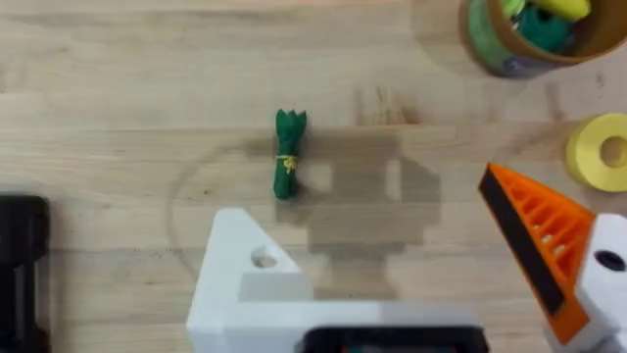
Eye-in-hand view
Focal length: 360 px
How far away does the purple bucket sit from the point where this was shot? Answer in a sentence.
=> I'd need a view that shows the purple bucket, and this one doesn't.
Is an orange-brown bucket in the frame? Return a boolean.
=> true
